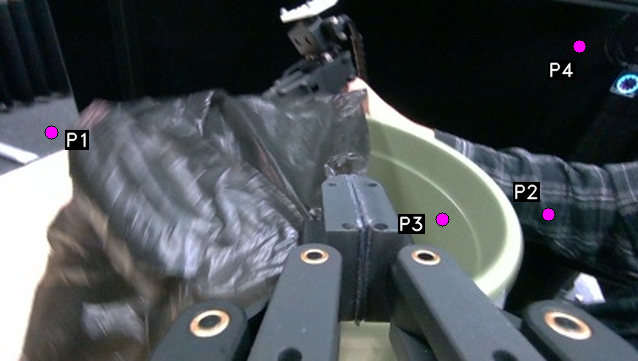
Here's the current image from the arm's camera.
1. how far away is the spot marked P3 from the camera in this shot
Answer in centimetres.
25.9
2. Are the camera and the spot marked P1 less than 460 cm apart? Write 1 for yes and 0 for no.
1
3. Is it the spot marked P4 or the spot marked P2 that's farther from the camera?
spot marked P4
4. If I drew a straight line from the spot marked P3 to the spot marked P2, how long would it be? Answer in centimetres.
31.9
